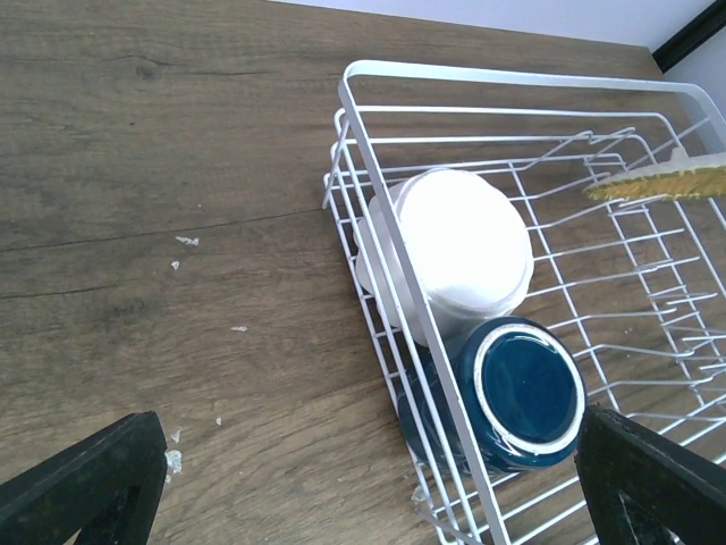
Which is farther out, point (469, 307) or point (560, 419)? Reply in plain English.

My answer is point (469, 307).

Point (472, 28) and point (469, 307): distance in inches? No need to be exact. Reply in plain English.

It's about 16 in.

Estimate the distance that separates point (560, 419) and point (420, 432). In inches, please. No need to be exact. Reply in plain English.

The distance is about 3 in.

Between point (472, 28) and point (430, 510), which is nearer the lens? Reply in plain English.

Looks like point (430, 510).

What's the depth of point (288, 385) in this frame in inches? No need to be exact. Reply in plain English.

It's 12 in away.

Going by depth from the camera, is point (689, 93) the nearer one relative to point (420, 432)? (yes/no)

no

